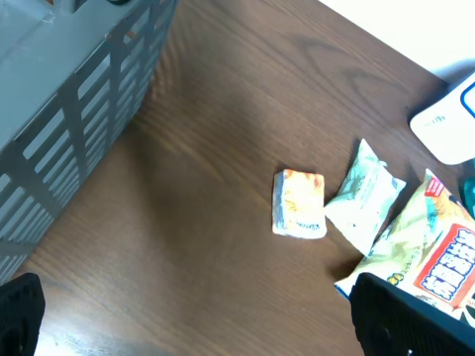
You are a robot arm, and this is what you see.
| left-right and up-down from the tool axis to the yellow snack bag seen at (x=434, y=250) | Right 26.2 cm, then down 15.1 cm. |
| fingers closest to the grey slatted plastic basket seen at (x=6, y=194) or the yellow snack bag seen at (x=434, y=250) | The grey slatted plastic basket. |
